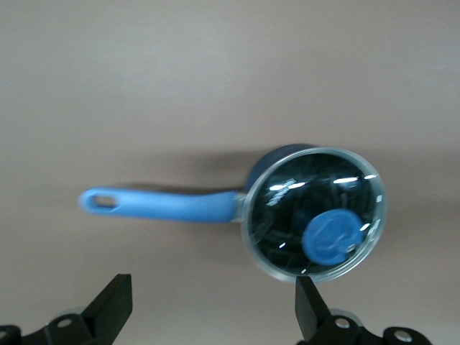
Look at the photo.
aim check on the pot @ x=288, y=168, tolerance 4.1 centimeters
No
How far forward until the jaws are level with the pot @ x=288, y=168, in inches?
6.0
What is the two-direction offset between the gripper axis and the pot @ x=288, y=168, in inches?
right: 2.9, up: 2.2
